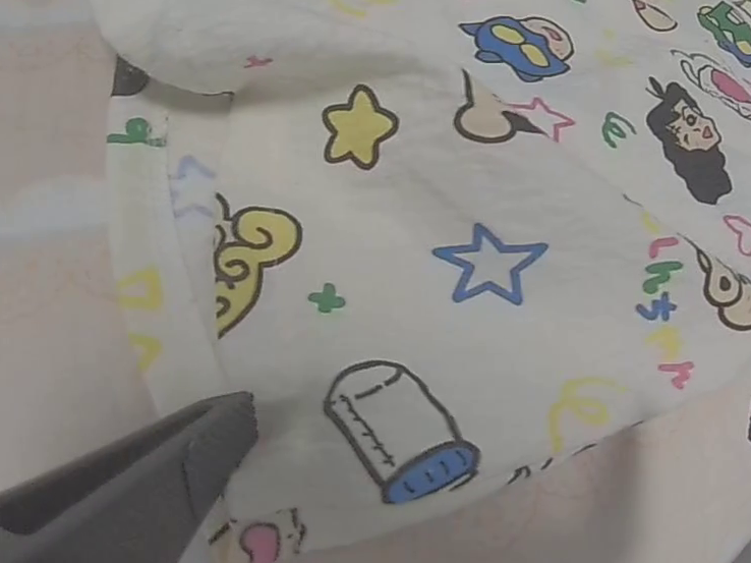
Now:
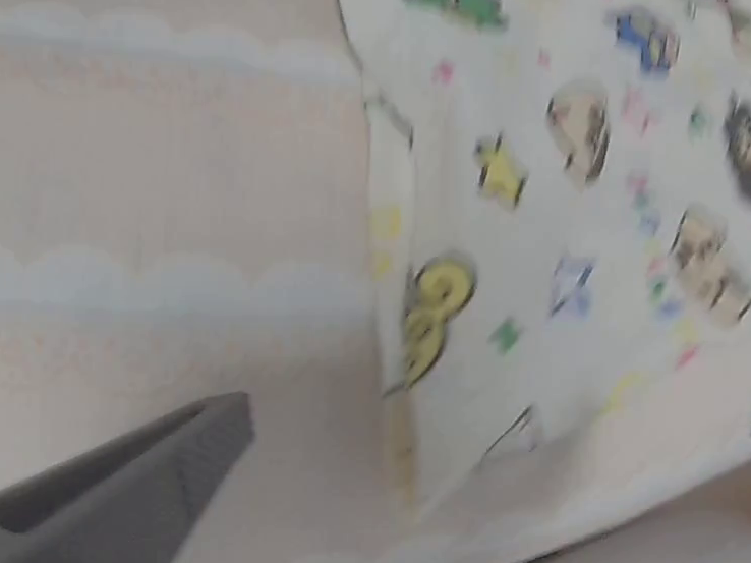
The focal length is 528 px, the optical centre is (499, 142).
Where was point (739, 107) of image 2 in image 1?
[667, 88]
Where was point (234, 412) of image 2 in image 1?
on the gripper
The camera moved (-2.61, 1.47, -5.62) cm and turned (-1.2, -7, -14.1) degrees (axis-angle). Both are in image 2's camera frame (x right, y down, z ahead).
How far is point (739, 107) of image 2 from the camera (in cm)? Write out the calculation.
In image 1: (667, 88)
Lens distortion: too large to triangulate
Depth ~ 28.3 cm
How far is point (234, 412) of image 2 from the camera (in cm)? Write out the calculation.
In image 1: it moves with the camera, so can't triangulate
Depth ~ 8.6 cm
